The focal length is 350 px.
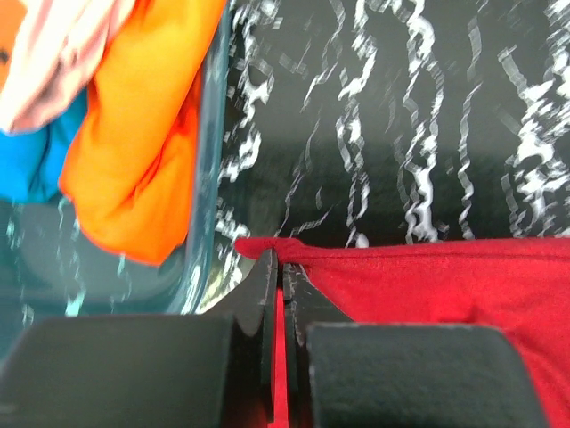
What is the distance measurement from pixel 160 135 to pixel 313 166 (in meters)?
0.129

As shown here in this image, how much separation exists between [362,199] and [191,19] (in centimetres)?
18.3

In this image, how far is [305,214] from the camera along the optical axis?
0.957ft

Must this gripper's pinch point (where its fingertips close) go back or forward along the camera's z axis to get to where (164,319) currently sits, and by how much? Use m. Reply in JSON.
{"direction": "back", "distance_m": 0.114}

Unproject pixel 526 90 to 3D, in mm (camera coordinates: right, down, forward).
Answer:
(212, -112, 303)

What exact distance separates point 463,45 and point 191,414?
1.184 ft

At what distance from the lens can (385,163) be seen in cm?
29.6

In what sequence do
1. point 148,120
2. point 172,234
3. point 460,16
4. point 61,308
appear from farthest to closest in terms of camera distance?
point 460,16
point 61,308
point 172,234
point 148,120

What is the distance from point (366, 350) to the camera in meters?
0.033

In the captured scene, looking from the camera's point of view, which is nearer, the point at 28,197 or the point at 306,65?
the point at 28,197

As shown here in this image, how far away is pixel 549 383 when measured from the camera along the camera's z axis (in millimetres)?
266

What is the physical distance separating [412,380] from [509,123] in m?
0.341

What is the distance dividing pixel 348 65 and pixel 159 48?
0.168 meters

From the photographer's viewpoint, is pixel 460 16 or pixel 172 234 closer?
pixel 172 234

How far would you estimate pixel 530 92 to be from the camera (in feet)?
0.993

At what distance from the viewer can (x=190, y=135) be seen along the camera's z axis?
8.92 inches

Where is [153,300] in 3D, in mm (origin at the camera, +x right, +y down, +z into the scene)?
(-109, 69, 284)

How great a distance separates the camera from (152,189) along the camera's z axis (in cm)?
23.0

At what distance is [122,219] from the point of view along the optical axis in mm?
236

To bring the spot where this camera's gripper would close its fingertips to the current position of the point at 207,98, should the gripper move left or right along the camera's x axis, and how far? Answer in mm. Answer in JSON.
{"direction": "left", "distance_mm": 46}

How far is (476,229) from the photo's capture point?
0.295 m

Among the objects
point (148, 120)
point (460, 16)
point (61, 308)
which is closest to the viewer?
point (148, 120)

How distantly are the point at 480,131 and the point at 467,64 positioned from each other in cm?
6.0

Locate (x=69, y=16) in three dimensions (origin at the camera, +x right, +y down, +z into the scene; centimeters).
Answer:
(-10.9, -10.0, 17.2)

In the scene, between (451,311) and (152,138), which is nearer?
(152,138)

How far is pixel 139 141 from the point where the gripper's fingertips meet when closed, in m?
0.126

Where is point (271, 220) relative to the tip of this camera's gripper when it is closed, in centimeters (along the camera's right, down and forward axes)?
(-1.1, -1.6, 14.1)
